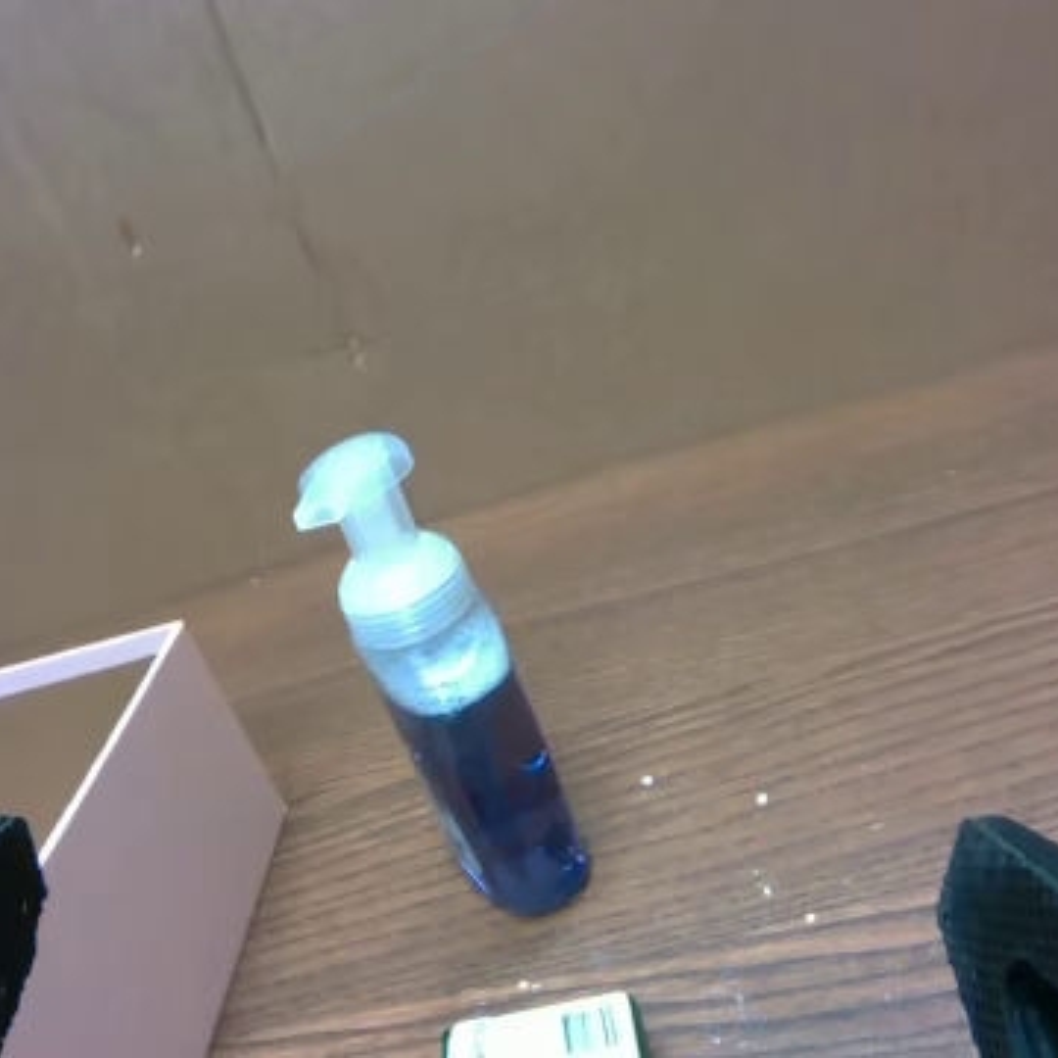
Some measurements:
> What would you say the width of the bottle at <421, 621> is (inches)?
1.6 inches
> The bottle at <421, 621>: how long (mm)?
169 millimetres
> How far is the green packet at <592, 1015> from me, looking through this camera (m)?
0.254 metres
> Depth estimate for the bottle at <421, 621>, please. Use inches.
11.3 inches
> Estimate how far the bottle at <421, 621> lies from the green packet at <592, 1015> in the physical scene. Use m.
0.117 metres
